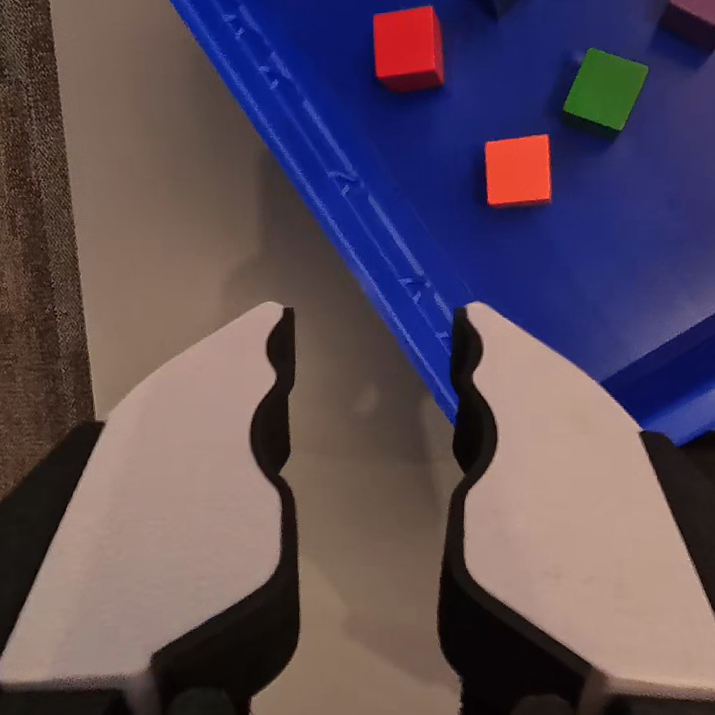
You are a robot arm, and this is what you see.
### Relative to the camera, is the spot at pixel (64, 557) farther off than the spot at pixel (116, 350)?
No.

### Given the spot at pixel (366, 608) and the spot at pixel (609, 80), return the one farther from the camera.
The spot at pixel (366, 608).

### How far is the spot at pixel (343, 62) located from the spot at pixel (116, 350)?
0.191 m.

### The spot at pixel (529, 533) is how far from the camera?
0.077 m.

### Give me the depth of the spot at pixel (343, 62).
0.306 m.

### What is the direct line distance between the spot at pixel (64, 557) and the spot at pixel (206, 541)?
0.015 m.

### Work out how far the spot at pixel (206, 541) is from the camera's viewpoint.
0.077 m.

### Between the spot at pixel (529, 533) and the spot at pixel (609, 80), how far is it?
0.229 m.

